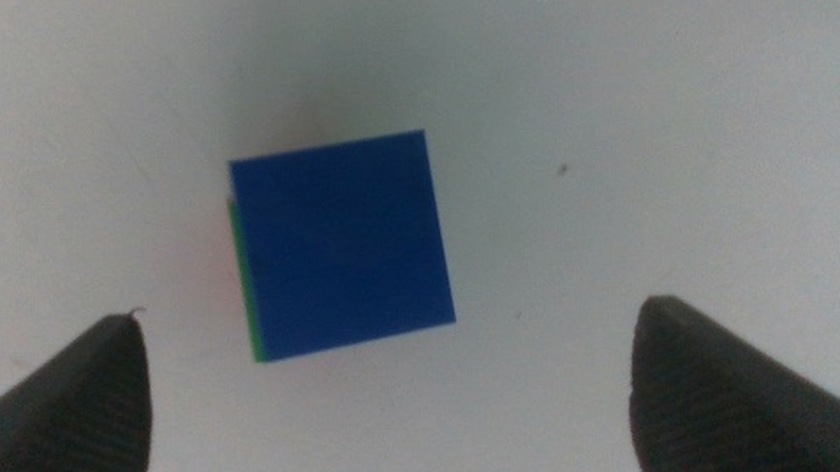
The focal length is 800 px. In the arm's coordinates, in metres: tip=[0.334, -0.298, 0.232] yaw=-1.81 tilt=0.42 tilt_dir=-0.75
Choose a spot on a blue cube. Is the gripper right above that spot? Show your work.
Blue cube: pixel (342, 243)
Going straight down, the gripper lands at: (325, 300)
Gap right in the image: about 0.004 m
Gap up in the image: about 0.012 m
Image right, in the arm's axes = (cos(yaw), sin(yaw)) = (cos(-1.81), sin(-1.81)) = (-0.237, -0.972)
Image up, in the arm's axes = (-sin(yaw), cos(yaw)) = (0.972, -0.237)
Move = gap right * image right + gap up * image up = 0.004 * (-0.237, -0.972) + 0.012 * (0.972, -0.237) = (0.011, -0.007) m
New position = tip + move = (0.334, -0.298) + (0.011, -0.007) = (0.345, -0.305) m
Distance to move = sqrt(0.011^2 + (-0.007)^2) = 0.013 m
Lined up (within 0.02 m)? 0.013 < 0.02, so yes
